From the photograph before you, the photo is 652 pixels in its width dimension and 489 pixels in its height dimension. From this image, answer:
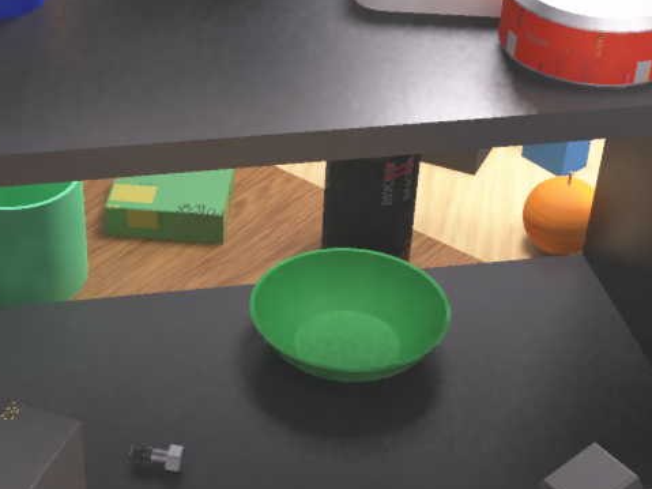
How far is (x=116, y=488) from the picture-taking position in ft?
2.687

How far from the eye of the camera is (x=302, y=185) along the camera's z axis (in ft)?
3.688

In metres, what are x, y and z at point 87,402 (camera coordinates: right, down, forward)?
(-0.150, 0.099, 0.879)

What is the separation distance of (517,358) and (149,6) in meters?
0.379

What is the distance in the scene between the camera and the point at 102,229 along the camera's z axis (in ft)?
3.482

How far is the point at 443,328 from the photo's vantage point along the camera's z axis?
90.3 centimetres

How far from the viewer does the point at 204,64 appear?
64.3 cm

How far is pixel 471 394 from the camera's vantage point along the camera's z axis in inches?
35.64

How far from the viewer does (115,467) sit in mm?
833

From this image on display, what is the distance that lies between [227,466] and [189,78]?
0.293 metres

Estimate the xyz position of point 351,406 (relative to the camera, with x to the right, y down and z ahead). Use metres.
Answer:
(0.016, 0.102, 0.889)

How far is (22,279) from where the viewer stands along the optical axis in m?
0.957
